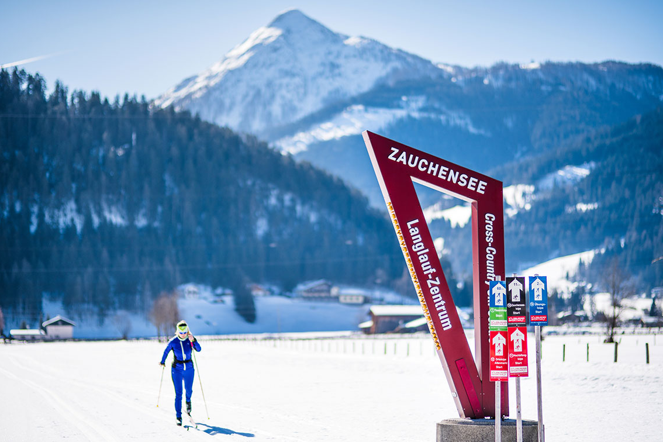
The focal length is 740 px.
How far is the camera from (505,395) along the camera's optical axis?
41.1ft

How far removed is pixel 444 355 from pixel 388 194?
2959 millimetres

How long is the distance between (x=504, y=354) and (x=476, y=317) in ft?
7.12

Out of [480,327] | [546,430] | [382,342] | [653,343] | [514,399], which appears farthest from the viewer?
[382,342]

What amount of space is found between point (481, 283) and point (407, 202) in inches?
75.5

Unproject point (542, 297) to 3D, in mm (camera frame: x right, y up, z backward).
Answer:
(3055, -1103, -10762)

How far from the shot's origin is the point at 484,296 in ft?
42.4

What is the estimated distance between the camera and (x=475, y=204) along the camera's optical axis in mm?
13181

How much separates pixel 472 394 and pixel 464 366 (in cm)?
49

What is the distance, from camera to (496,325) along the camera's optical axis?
10864 millimetres

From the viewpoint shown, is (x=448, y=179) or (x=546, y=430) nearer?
(x=448, y=179)

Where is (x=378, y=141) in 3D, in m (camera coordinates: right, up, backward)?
(0.83, 1.40, -13.17)

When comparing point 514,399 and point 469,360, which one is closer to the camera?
point 469,360

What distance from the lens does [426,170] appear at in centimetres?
1323

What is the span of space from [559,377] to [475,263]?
51.4 ft

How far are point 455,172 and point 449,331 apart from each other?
279 cm

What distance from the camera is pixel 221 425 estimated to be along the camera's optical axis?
1613 centimetres

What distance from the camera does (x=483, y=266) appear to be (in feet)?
42.3

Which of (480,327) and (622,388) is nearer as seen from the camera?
(480,327)

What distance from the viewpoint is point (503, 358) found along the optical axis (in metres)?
10.9

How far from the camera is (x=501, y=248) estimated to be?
43.1 feet

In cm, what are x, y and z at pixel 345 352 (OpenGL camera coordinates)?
(102, -938, -5298)

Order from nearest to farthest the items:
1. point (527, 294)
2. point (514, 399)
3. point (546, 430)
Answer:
1. point (527, 294)
2. point (546, 430)
3. point (514, 399)
